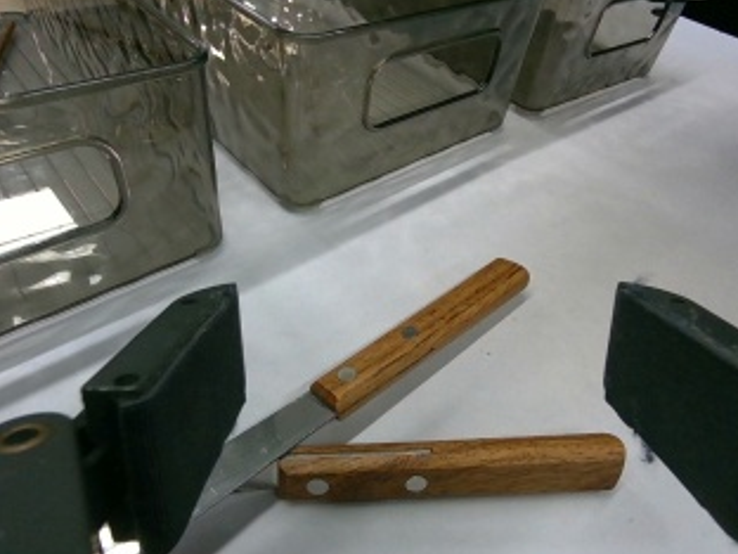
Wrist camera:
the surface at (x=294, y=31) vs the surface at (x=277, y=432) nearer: The surface at (x=277, y=432)
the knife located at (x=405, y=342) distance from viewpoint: 17 cm
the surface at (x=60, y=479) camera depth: 6 cm
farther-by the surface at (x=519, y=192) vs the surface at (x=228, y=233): 4 cm
